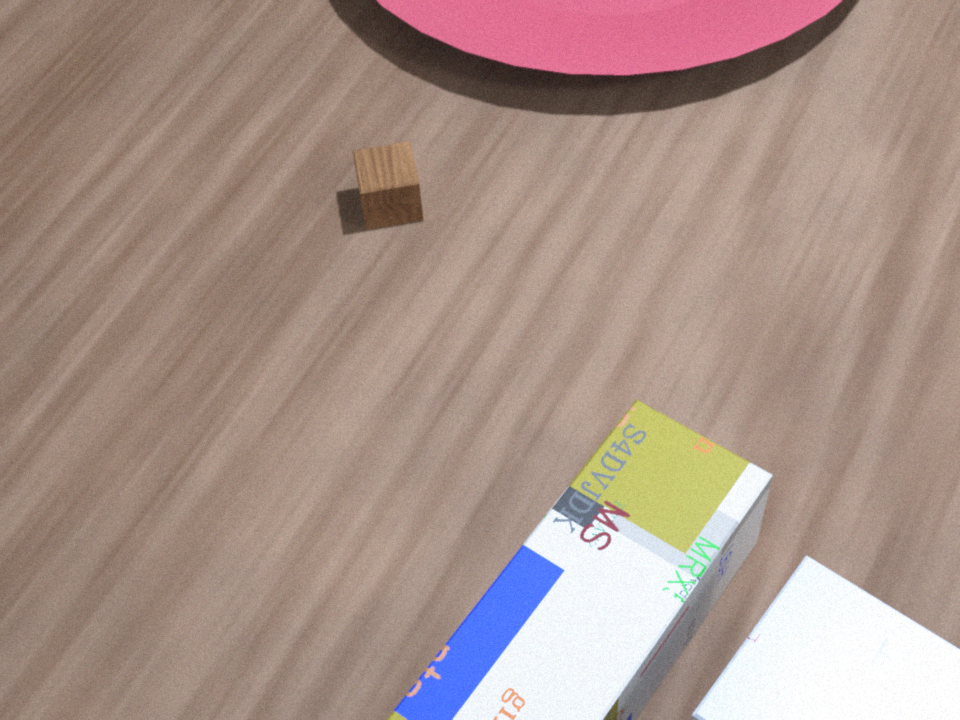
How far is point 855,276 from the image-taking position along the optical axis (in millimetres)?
476

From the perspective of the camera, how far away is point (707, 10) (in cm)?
54.0

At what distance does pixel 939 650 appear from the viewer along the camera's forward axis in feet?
1.125

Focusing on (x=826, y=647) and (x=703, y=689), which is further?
(x=703, y=689)

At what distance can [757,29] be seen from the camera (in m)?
0.520

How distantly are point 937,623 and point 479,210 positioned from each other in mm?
205

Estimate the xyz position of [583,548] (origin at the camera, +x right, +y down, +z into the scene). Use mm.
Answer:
(27, 50, 377)

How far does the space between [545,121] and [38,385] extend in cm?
20.1

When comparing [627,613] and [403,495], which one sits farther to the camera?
[403,495]

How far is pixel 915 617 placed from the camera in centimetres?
40.5

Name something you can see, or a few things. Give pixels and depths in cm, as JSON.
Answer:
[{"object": "block", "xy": [388, 185], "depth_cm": 48.1}]

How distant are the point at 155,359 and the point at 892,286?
24.3 cm

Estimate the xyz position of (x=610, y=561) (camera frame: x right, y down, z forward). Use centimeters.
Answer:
(3.4, 5.3, 37.5)

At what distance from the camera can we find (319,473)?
1.450 ft

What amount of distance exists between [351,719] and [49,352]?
166 millimetres

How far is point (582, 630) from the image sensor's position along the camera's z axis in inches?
14.34

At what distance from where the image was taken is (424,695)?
0.356 m

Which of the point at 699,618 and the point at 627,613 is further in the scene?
the point at 699,618
